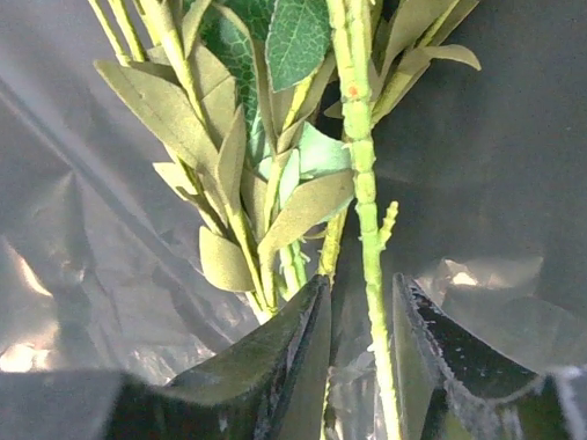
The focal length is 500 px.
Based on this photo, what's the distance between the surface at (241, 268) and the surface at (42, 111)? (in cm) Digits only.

13.2

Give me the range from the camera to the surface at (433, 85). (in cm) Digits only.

15.1

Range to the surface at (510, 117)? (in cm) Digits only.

14.3

